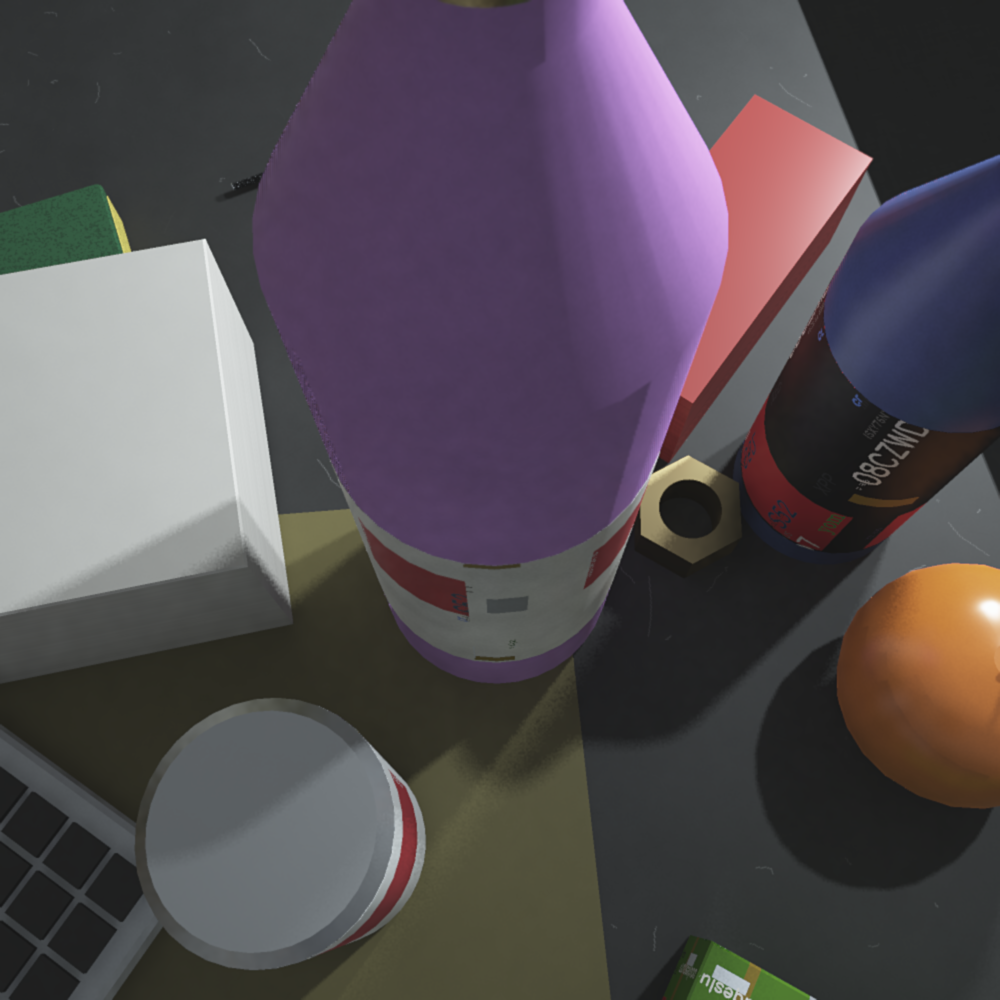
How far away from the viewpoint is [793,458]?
351 mm

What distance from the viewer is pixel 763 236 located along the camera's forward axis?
397mm

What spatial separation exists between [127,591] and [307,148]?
204mm

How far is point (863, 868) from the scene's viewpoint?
0.37m

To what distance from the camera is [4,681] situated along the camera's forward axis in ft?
1.28

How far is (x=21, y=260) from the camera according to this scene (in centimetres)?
42.9

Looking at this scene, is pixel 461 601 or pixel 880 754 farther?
pixel 880 754

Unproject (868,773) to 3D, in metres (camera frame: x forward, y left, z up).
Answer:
(0.381, -0.137, -0.101)

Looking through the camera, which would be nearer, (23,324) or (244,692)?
(23,324)

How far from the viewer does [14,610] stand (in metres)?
0.32

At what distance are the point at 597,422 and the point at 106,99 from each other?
16.23 inches

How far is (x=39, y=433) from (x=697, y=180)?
255 millimetres

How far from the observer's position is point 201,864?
0.26m

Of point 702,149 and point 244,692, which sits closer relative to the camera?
point 702,149

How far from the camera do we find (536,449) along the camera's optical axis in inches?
7.23

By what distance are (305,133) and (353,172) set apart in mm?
17

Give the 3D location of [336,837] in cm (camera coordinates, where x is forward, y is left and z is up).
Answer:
(25.7, 4.1, -8.4)
